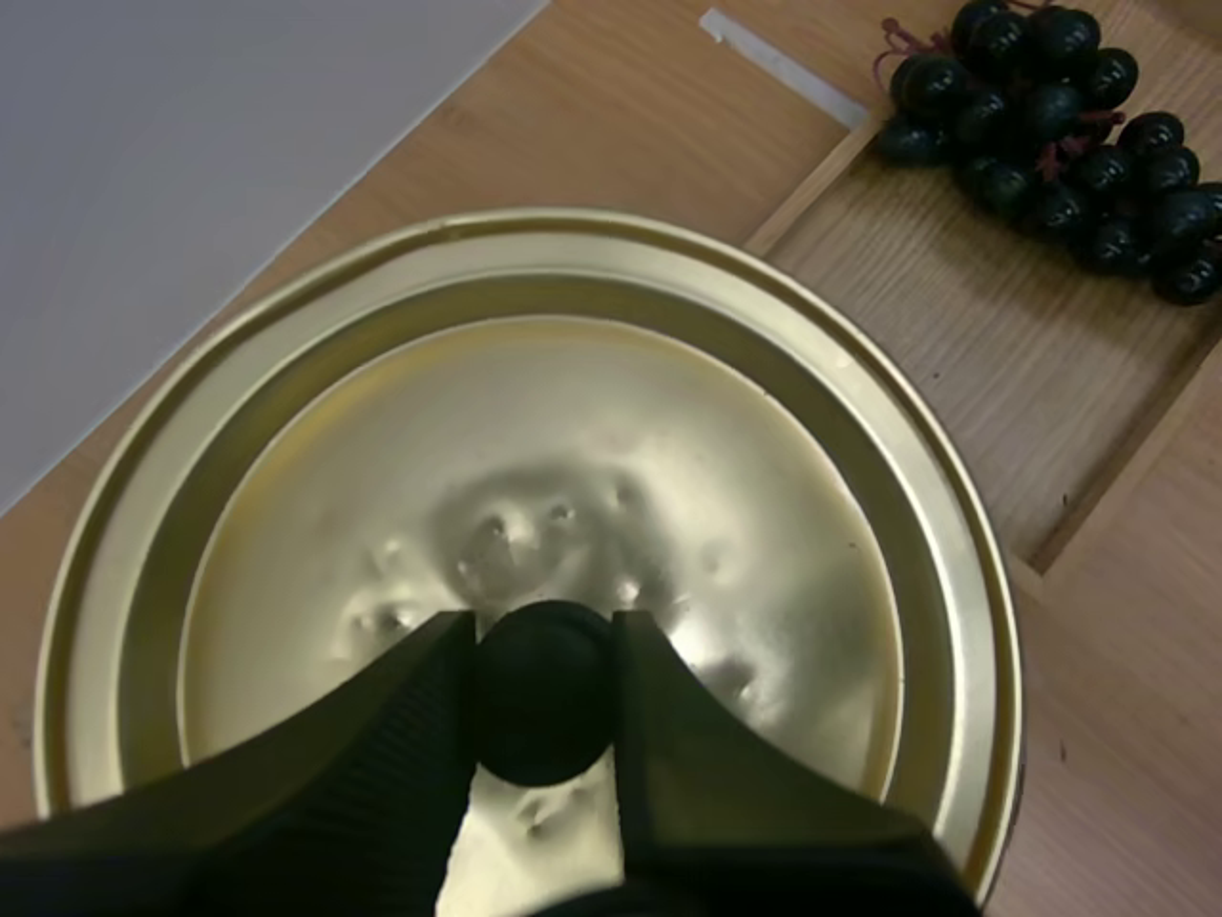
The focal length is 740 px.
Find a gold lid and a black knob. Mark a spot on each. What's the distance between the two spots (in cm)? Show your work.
Gold lid: at (573, 440), depth ≈ 14.3 cm
Black knob: at (543, 713), depth ≈ 11.3 cm
Difference across the image ≈ 4.2 cm
Depth difference = 14.3 − 11.3 = 3.0 cm
Distance = √(difference across the image² + depth difference²) = √(4.2² + 3.0²) = 5.2 cm
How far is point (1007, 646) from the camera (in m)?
0.131
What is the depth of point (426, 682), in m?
0.096
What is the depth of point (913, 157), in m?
0.272
